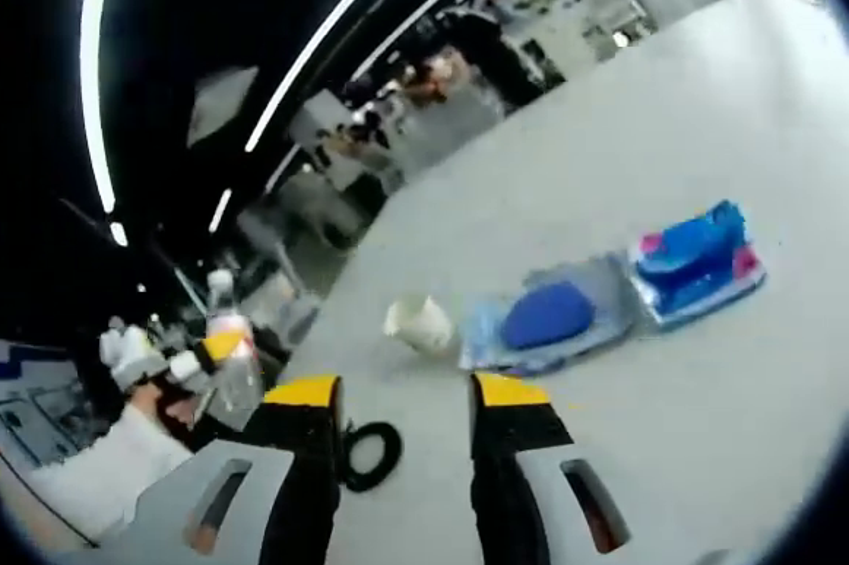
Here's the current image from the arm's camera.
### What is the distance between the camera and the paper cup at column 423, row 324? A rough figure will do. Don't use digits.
thirty-five centimetres

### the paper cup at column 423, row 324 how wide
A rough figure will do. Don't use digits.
six centimetres

